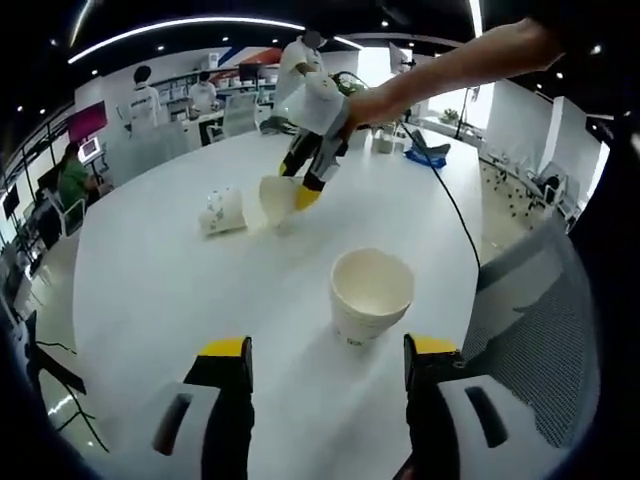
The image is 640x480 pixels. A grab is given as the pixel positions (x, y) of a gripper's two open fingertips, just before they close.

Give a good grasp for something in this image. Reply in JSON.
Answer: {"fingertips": [[323, 293], [404, 321]]}

